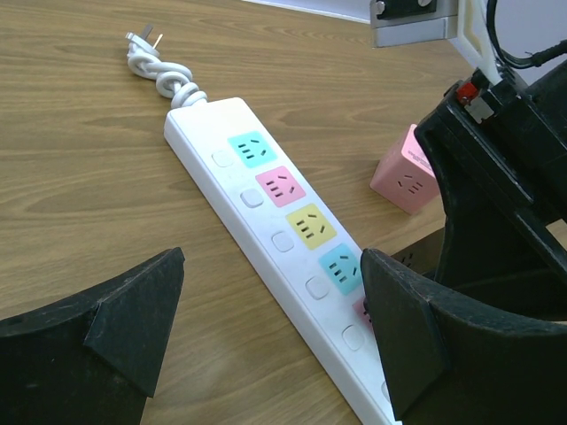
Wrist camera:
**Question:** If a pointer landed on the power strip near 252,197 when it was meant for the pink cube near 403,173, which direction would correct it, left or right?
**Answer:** Right

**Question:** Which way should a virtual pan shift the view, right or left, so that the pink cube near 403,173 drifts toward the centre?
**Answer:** Right

